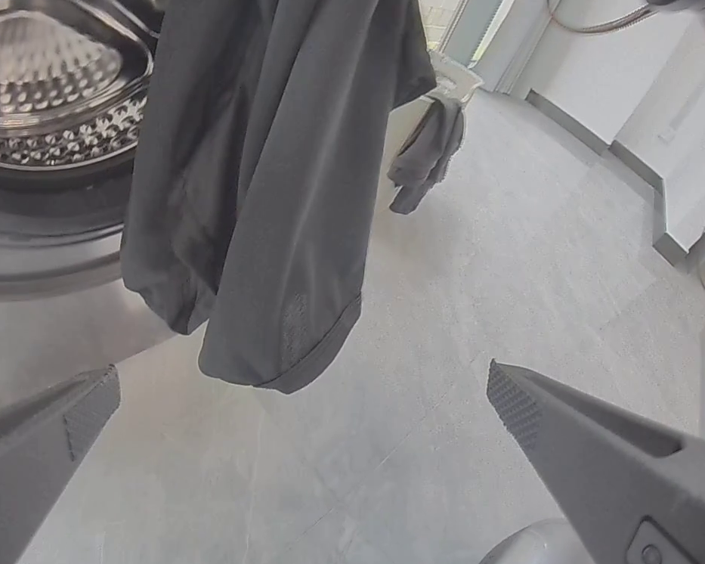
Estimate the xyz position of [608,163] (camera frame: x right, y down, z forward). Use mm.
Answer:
(1594, -630, 2156)

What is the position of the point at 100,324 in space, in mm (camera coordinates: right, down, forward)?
(-288, 63, 412)

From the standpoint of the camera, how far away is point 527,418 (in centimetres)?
9.6

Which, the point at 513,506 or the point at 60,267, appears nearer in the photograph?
the point at 60,267

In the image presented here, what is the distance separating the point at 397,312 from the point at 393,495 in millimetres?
347

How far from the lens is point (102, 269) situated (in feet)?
1.115

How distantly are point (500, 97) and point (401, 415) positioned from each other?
2032 mm

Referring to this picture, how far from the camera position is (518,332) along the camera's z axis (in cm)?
93.3

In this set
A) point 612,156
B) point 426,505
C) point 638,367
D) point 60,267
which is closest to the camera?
point 60,267

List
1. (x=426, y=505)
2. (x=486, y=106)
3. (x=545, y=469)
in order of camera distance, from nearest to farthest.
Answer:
(x=545, y=469) < (x=426, y=505) < (x=486, y=106)

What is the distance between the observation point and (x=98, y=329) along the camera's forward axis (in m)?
0.417

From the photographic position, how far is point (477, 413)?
755mm

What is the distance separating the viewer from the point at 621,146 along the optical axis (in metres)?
2.254

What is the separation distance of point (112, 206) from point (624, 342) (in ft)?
4.268

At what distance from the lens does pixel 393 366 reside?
2.438 feet

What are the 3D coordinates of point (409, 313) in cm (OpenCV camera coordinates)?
(11.7, 6.6, 83.5)

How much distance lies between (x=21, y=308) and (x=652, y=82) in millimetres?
2705

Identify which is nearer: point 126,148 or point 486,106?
point 126,148

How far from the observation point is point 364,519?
1.859 feet

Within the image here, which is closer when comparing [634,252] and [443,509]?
[443,509]

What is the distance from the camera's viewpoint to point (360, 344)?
0.743 m

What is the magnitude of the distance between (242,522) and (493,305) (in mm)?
708

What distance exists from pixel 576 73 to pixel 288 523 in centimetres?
245.8
